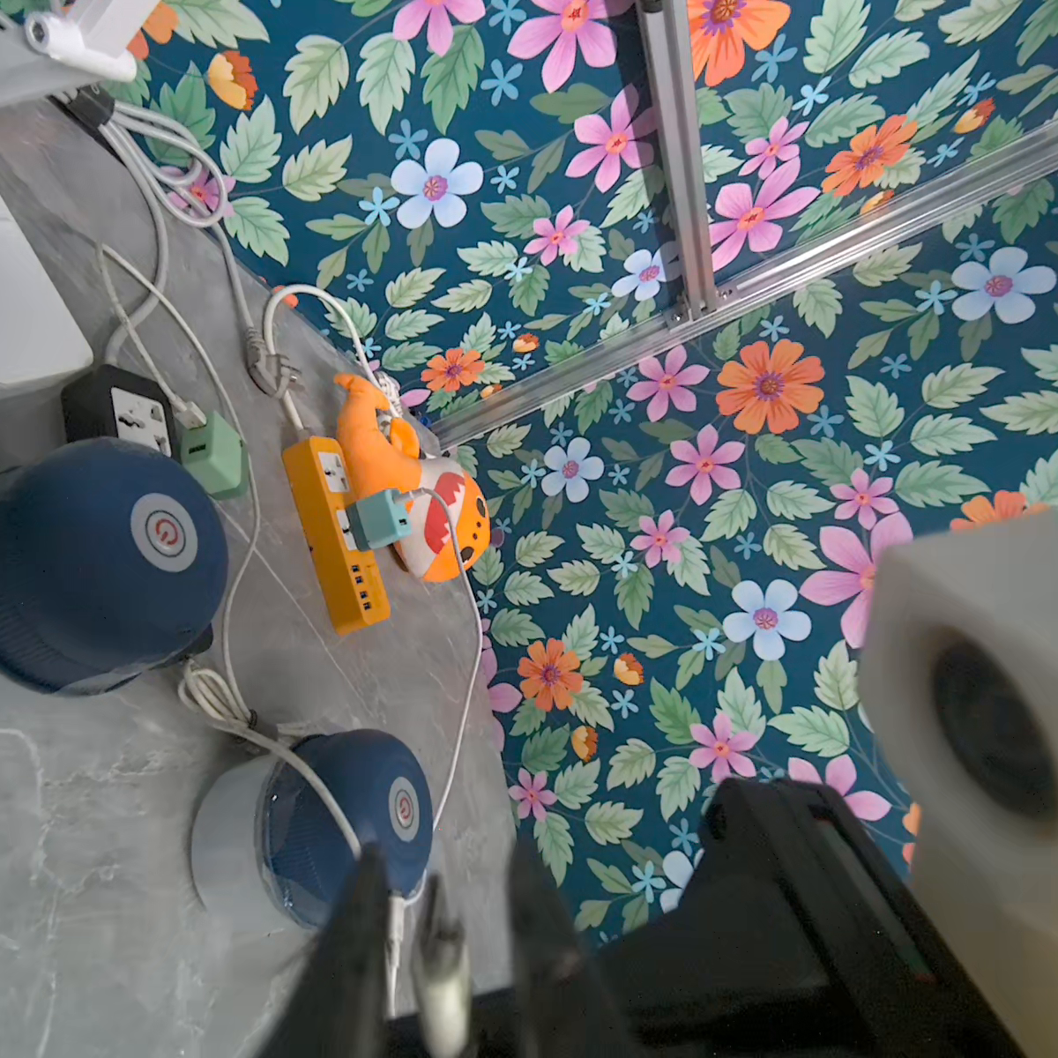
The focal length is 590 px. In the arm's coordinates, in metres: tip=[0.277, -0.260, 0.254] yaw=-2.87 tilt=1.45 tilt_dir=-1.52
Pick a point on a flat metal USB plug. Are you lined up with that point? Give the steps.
Flat metal USB plug: at (438, 952)
Going straight down, the gripper lands at: (458, 867)
Offset right in the picture ≈ 0.002 m
Offset up in the picture ≈ -0.010 m
Picture right, in the arm's axes = (cos(yaw), sin(yaw)) = (cos(-2.87), sin(-2.87)) = (-0.963, -0.268)
Picture up, in the arm's axes = (-sin(yaw), cos(yaw)) = (0.268, -0.963)
Move = offset right · picture right + offset up · picture up = 0.002 · (-0.963, -0.268) + (-0.010) · (0.268, -0.963) = (-0.005, 0.009) m
New position = tip + move = (0.277, -0.260) + (-0.005, 0.009) = (0.272, -0.251) m
Distance to move = √((-0.005)² + 0.009²) = 0.010 m
Lined up (within 0.02 m)? 0.010 < 0.02, so yes
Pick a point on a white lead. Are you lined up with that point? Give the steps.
White lead: at (309, 777)
Going straight down, the gripper lands at: (458, 867)
Offset right in the picture ≈ 0.117 m, after correcting for the viewing angle (in raw pixels, the point is left of the landing spot)
Offset up in the picture ≈ 0.103 m
Picture right, in the arm's axes = (cos(yaw), sin(yaw)) = (cos(-2.87), sin(-2.87)) = (-0.963, -0.268)
Picture up, in the arm's axes = (-sin(yaw), cos(yaw)) = (0.268, -0.963)
Move = offset right · picture right + offset up · picture up = 0.117 · (-0.963, -0.268) + 0.103 · (0.268, -0.963) = (-0.085, -0.131) m
New position = tip + move = (0.277, -0.260) + (-0.085, -0.131) = (0.192, -0.391) m
Distance to move = √((-0.085)² + (-0.131)²) = 0.156 m
Lined up (within 0.02 m)? 0.156 ≥ 0.02, so no
